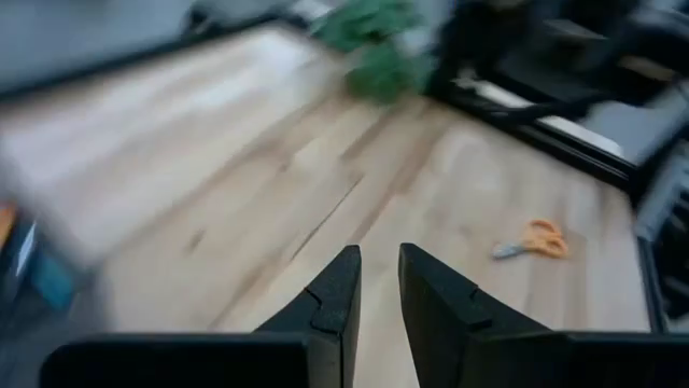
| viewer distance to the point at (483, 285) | 36.9 cm |
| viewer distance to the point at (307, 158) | 43.9 cm |
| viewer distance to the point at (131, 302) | 26.9 cm |
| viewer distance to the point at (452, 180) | 48.3 cm |
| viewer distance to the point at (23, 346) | 23.3 cm |
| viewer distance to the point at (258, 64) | 57.1 cm |
